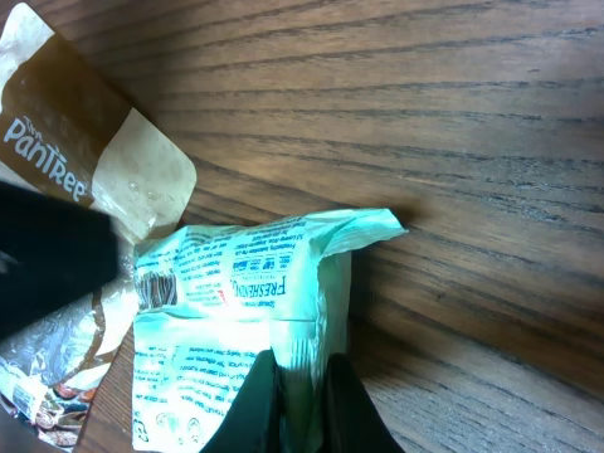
The surface at (152,313) is at a depth of 15 cm.
Between the surface at (18,30) and the surface at (451,32), the object deeper in the scene is the surface at (18,30).
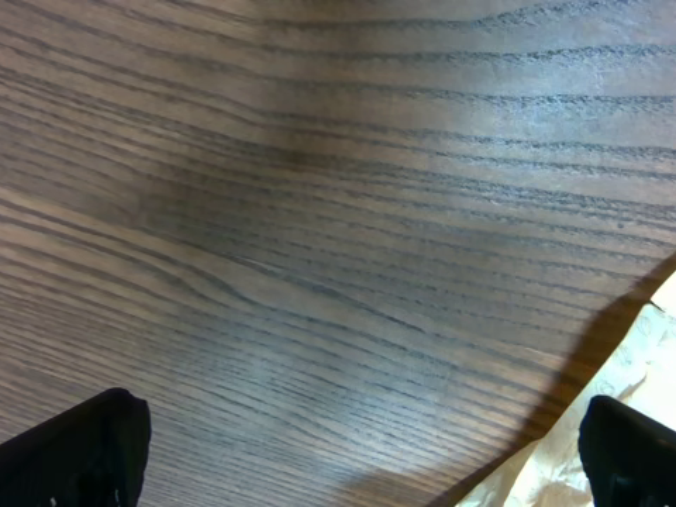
The surface at (4,278) is at a depth of 17 cm.
